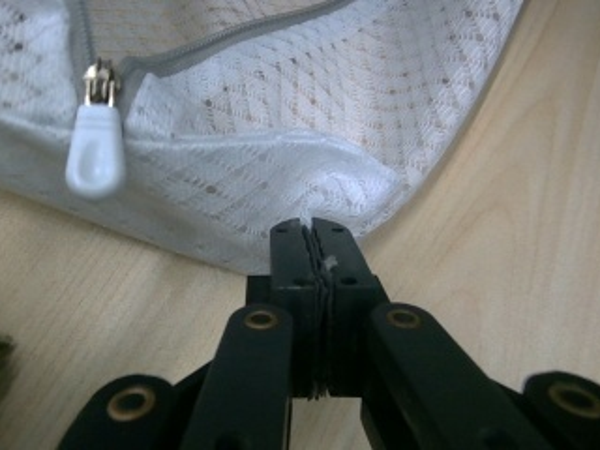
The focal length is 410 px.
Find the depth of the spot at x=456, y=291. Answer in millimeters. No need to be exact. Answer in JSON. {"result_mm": 119}
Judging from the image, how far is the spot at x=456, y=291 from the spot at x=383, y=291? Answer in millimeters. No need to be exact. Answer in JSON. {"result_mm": 53}
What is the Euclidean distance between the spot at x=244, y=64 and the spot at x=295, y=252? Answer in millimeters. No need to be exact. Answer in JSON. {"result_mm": 70}
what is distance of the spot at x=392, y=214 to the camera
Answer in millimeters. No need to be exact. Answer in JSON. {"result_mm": 114}
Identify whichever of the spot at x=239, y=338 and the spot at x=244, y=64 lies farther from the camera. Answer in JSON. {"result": "spot at x=244, y=64"}
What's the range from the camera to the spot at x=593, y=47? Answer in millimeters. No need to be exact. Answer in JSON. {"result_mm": 146}
